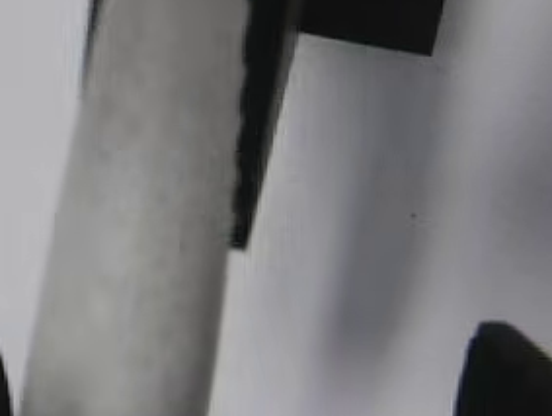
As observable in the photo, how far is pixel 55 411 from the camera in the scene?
0.275 ft

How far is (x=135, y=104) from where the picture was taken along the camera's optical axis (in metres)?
0.083

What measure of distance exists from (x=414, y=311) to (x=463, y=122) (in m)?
0.051

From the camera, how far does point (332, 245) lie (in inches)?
9.39

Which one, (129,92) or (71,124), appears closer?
(129,92)

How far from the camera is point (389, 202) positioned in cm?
23.3

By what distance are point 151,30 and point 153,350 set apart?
28mm

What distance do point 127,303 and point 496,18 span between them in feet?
0.505

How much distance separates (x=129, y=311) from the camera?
82 mm

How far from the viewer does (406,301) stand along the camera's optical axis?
0.799 ft

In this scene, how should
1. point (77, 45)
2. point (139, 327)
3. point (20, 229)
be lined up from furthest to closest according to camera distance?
1. point (20, 229)
2. point (77, 45)
3. point (139, 327)

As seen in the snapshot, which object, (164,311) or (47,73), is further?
(47,73)

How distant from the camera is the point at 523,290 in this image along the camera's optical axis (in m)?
0.239

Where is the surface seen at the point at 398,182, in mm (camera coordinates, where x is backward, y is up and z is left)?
(-231, 6, -29)

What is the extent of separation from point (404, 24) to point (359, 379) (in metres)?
0.095

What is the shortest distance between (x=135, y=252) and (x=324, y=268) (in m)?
0.162

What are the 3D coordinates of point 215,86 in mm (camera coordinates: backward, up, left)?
(-85, 11, 5)

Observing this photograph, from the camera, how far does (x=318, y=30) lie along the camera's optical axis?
21.6 cm

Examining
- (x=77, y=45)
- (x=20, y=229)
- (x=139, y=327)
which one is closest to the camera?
(x=139, y=327)

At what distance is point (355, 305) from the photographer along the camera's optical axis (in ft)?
0.803

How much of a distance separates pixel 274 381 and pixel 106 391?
0.178 m

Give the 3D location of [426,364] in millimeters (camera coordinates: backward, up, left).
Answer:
(-250, -41, -39)
